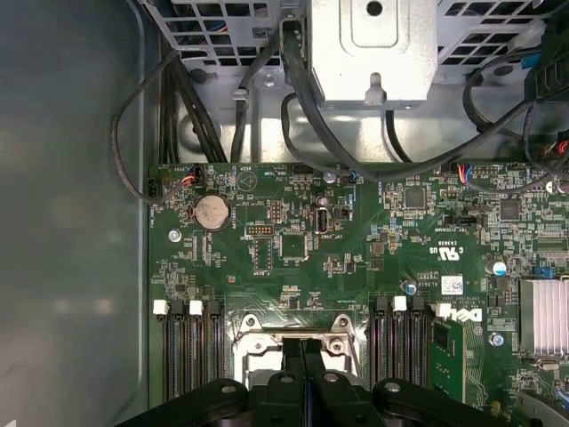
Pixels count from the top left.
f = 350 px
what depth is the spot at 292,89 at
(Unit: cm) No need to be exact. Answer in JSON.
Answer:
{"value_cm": 23}
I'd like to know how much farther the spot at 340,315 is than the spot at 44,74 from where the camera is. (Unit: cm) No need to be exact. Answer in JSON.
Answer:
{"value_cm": 9}
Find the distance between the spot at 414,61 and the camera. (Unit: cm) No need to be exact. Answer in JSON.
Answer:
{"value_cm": 13}
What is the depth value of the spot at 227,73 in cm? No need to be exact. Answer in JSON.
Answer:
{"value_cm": 23}
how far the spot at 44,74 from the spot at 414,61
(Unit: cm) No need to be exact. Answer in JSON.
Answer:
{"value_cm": 14}
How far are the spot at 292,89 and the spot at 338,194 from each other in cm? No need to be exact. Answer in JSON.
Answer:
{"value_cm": 8}
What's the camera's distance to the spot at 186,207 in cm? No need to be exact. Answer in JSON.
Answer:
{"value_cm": 22}
